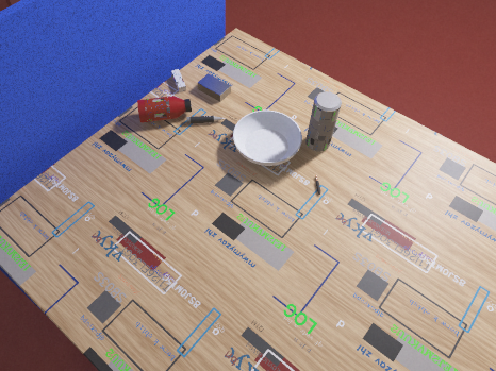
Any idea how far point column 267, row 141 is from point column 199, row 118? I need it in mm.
163
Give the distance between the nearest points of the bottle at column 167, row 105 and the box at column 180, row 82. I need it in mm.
48
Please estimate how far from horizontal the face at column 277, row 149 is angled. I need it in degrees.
0
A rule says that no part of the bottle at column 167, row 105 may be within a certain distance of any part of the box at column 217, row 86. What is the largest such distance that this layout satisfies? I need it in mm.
58
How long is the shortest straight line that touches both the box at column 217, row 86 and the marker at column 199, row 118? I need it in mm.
54
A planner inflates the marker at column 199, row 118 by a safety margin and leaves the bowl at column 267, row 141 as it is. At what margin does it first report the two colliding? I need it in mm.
49
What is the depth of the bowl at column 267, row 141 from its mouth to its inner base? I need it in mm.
33
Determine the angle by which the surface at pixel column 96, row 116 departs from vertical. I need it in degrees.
0
